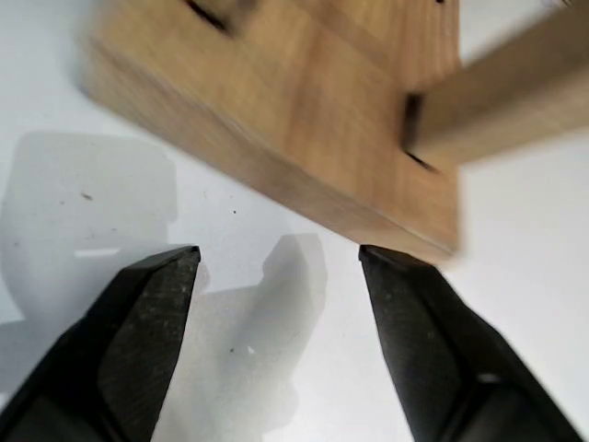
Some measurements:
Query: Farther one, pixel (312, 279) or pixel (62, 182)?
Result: pixel (312, 279)
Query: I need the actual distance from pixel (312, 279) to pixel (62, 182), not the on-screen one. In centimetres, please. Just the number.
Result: 9.6
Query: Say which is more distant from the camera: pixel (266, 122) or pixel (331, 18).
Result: pixel (331, 18)
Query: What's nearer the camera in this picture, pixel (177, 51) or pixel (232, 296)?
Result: pixel (177, 51)
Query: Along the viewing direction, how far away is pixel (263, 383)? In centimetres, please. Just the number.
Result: 10.4
